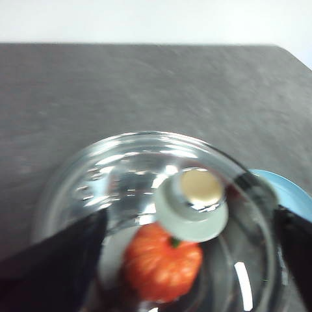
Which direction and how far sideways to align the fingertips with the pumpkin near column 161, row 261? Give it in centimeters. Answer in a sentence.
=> Taken left-right from the claw, the pumpkin near column 161, row 261 is located 2.8 cm left.
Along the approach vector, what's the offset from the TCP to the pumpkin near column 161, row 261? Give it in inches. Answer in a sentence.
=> The approach-axis offset between the TCP and the pumpkin near column 161, row 261 is 4.2 in.
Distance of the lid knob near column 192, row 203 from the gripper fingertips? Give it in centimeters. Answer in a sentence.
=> Measured from the fingertips, the lid knob near column 192, row 203 is 9.9 cm away.
